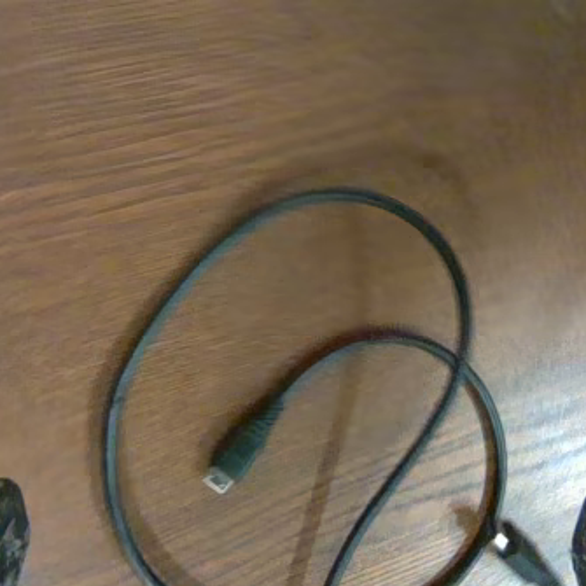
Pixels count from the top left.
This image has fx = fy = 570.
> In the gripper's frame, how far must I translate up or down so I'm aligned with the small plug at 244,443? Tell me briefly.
Shift 0.086 m down.
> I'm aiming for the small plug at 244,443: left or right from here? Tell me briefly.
Left, I think.
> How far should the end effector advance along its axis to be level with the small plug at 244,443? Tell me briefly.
Estimated 0.126 m.
